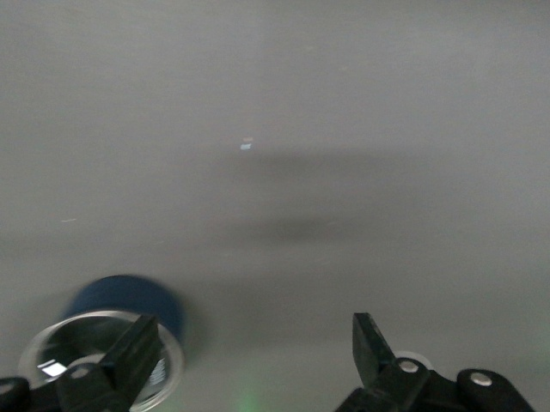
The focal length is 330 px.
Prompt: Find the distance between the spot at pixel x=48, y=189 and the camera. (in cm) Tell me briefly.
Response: Along the camera's viewing axis, the spot at pixel x=48, y=189 is 39.6cm out.

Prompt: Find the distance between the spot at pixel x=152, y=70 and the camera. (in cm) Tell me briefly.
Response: Along the camera's viewing axis, the spot at pixel x=152, y=70 is 36.8cm out.

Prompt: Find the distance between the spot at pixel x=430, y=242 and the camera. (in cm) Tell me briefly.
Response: Along the camera's viewing axis, the spot at pixel x=430, y=242 is 51.6cm out.

